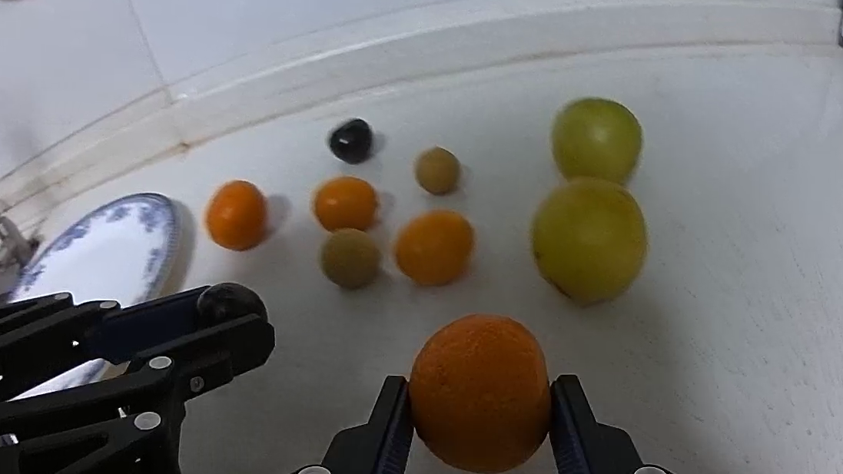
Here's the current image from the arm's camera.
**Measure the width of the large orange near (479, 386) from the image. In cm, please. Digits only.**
3

